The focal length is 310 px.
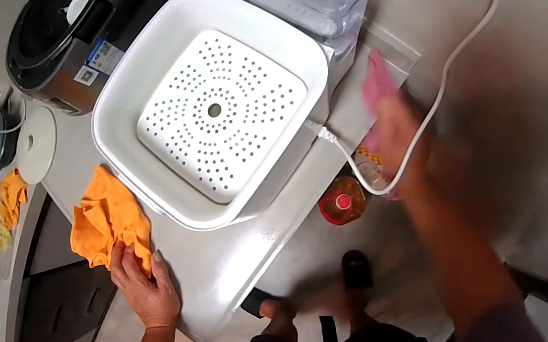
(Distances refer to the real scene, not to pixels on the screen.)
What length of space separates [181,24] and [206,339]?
495 millimetres

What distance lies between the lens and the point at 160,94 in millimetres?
407

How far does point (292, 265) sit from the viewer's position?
3.963 ft

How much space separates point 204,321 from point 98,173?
33.0cm

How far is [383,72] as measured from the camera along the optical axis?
0.431m

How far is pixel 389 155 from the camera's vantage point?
1.356 ft

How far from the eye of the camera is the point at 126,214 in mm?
490

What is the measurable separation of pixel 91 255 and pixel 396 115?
0.570 metres

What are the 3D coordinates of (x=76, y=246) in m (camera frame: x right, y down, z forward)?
(-0.361, 0.127, 0.455)

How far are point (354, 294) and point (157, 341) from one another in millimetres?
941

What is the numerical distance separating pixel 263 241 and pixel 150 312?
227mm

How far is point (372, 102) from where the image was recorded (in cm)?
42.7

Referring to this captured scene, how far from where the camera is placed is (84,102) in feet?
1.382

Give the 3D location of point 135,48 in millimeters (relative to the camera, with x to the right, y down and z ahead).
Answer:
(-182, -158, 344)

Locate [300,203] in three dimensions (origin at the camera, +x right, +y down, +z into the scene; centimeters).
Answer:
(3.9, 4.8, 45.3)

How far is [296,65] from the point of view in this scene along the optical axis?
0.378 m

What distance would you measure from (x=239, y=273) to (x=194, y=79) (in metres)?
0.303

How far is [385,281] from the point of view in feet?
3.757
